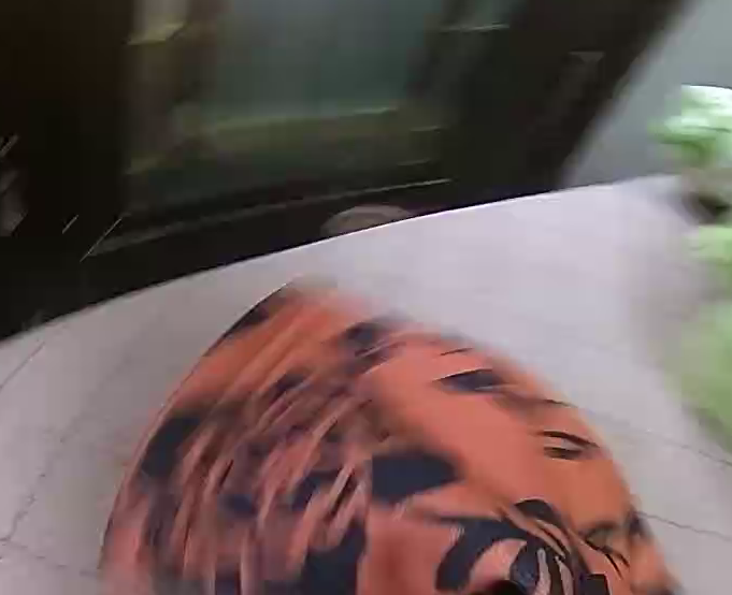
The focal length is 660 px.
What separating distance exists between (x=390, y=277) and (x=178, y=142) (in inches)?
16.05

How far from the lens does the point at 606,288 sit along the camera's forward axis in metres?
0.278

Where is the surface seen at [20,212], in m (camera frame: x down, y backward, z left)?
(-0.087, -0.525, 0.309)

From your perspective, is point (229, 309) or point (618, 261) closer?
point (229, 309)

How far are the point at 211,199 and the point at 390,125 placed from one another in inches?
7.89

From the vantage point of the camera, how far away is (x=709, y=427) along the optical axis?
24.3cm

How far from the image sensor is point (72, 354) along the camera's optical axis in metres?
0.192

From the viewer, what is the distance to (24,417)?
17.4cm

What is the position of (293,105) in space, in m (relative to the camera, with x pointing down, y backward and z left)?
(-0.184, -0.618, 0.076)

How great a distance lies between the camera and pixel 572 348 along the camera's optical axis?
9.77 inches

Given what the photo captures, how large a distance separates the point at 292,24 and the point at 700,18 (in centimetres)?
50.2

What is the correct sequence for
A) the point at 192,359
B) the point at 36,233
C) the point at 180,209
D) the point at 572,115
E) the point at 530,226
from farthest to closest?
the point at 572,115 → the point at 180,209 → the point at 36,233 → the point at 530,226 → the point at 192,359

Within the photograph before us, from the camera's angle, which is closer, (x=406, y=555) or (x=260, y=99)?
(x=406, y=555)

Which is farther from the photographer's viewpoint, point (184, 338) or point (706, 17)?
point (706, 17)

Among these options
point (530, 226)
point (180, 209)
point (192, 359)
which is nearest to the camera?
point (192, 359)

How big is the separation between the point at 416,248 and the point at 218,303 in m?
0.084

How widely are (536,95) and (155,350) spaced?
63.9 cm

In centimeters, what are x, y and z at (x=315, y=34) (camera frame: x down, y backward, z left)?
(-23.5, -56.1, 5.6)

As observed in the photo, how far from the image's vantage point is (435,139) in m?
0.731

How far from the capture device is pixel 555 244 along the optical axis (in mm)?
290

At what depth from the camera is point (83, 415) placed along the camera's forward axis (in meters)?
0.179

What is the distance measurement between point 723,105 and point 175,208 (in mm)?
492

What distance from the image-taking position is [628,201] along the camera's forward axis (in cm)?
33.7
